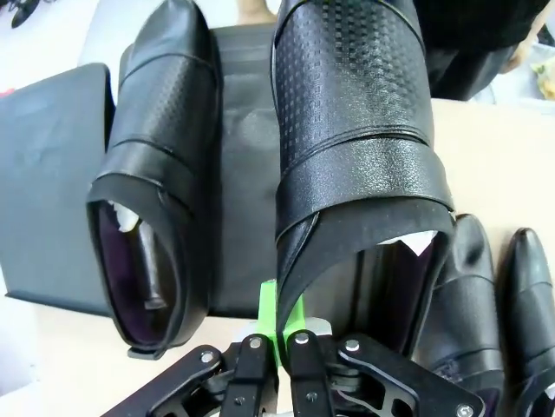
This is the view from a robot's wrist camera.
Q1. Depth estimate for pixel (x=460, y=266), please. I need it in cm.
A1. Around 27.8 cm.

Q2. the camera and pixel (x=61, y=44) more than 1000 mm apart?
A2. yes

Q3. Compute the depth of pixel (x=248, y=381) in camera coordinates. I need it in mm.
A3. That's 85 mm.

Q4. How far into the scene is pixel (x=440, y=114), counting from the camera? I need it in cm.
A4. It's about 32.8 cm away.

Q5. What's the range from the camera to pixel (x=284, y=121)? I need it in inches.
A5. Roughly 4.6 in from the viewpoint.

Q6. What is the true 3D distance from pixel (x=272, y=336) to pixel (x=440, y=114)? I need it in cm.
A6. Straight line: 33.4 cm.

